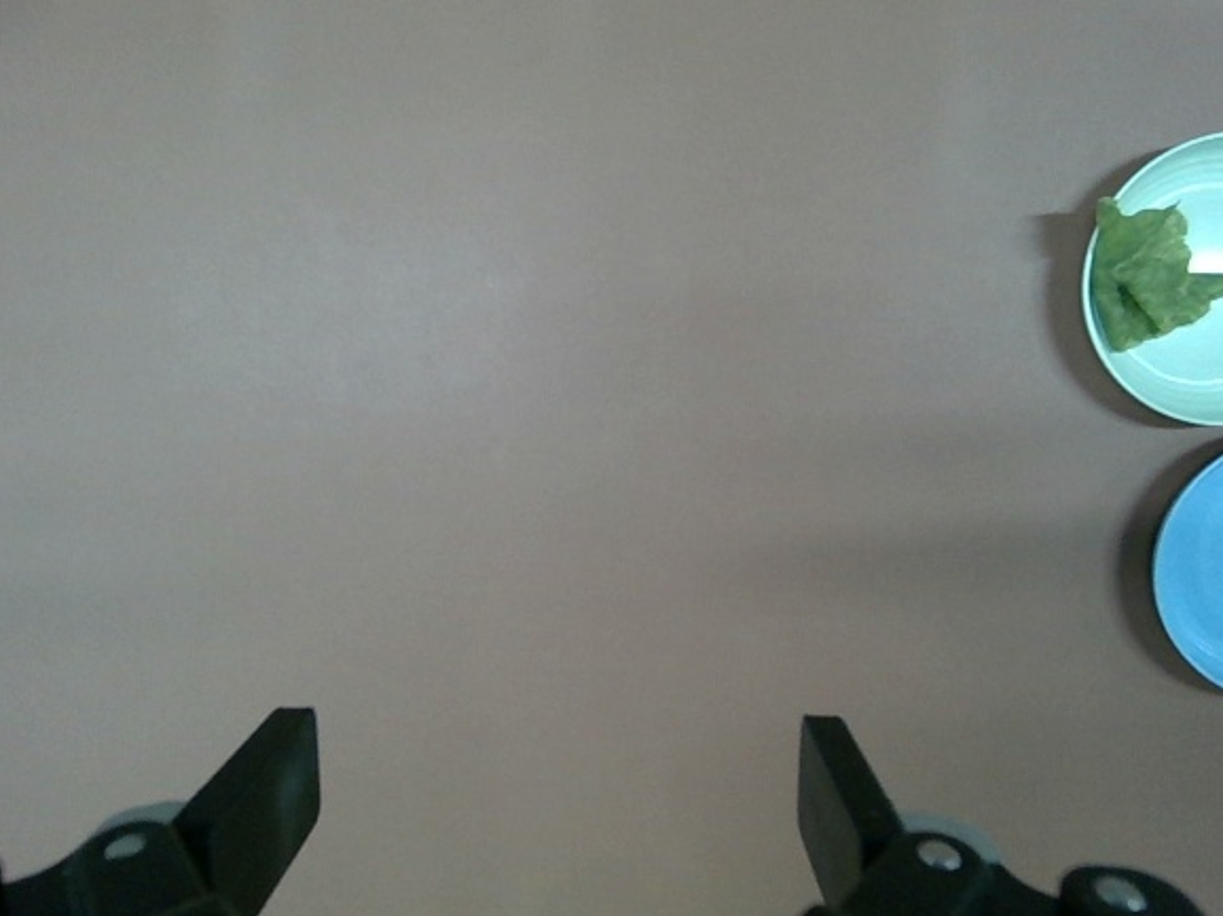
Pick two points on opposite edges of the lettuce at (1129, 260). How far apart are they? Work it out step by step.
Actual span ≈ 9.2 cm
Endpoints: (1096, 221), (1184, 324)
Apparent span = √((1184 − 1096)² + (324 − 221)²) = 135 px
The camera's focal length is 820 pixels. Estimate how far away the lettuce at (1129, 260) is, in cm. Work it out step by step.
Depth = focal length × actual span ÷ apparent span = 820 × 9.2 ÷ 135 = 55.9 cm
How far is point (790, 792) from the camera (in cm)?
63.3
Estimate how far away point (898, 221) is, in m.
0.587
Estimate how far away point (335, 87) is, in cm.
59.5
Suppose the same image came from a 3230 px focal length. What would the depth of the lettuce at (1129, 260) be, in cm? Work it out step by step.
Depth = focal length × actual span ÷ apparent span = 3230 × 9.2 ÷ 135 = 220.1 cm
